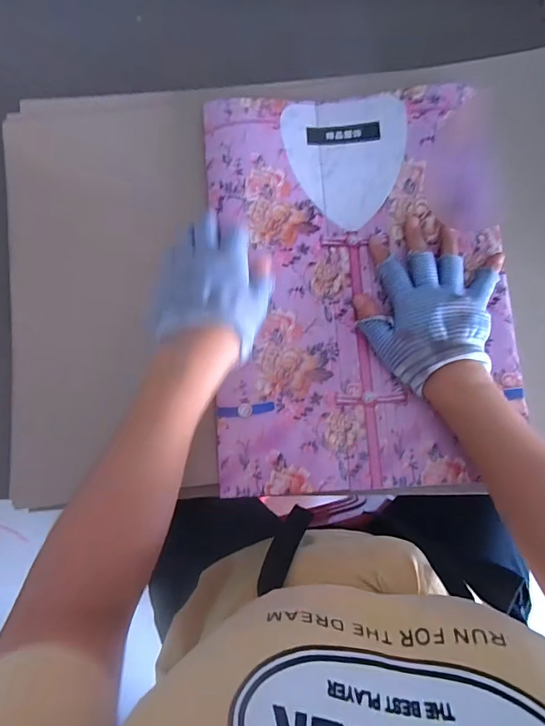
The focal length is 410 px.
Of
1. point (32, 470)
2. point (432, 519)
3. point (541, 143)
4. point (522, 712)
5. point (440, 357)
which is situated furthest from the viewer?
point (432, 519)

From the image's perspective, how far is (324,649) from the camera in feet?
0.68

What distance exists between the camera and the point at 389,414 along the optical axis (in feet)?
1.24

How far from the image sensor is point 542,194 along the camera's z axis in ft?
1.48

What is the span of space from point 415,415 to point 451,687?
0.22 metres

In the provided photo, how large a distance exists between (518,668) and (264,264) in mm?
308

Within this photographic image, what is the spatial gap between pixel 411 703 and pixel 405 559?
18.7 centimetres

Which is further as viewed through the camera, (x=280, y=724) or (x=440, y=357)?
(x=440, y=357)

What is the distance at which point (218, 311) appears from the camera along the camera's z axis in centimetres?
30.3

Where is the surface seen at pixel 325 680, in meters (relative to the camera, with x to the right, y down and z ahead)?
(0.025, 0.152, 0.197)

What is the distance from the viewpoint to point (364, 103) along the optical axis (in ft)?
1.39

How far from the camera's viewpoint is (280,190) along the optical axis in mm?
407

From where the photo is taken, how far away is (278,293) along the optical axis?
0.39 m

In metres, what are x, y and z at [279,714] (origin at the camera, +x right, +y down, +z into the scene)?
(0.003, 0.156, 0.183)

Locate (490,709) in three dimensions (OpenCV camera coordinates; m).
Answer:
(0.096, 0.153, 0.182)

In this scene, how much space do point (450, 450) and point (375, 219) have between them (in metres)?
0.23

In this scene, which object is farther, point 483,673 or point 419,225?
point 419,225

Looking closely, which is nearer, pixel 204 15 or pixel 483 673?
pixel 483 673

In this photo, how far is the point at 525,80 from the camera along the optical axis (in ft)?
1.45

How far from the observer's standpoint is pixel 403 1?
0.56 metres

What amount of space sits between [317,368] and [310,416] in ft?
0.15

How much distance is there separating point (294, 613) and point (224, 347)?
0.578 feet

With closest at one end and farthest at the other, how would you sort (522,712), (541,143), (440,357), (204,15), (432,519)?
(522,712) < (440,357) < (541,143) < (432,519) < (204,15)
